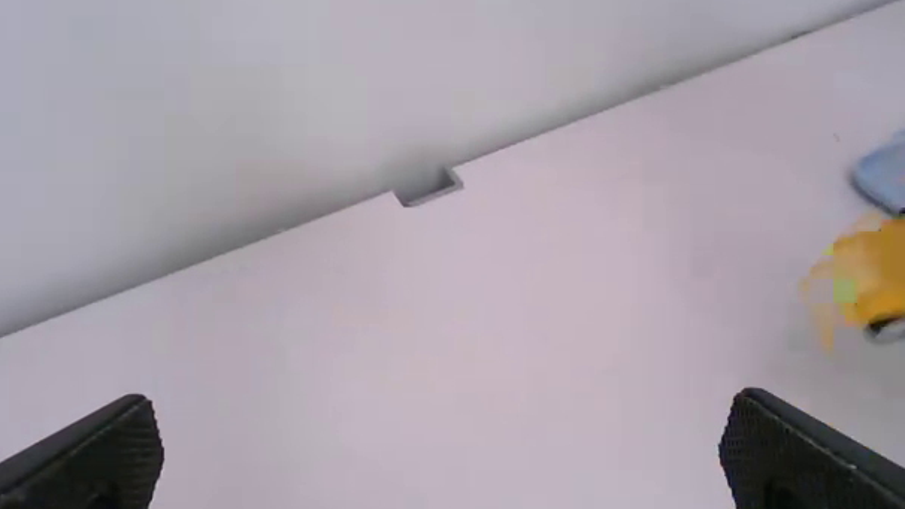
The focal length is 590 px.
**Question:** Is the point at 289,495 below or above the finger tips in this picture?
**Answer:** The point at 289,495 appears below the finger tips in the picture.

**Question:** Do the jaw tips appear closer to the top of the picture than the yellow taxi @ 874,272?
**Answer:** No.

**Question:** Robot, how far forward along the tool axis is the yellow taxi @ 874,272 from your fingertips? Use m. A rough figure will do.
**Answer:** Still 0.21 m.

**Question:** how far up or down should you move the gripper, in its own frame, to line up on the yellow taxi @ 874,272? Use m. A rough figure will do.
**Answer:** Shift 0.10 m down.

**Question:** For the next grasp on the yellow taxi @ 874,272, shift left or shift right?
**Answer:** right

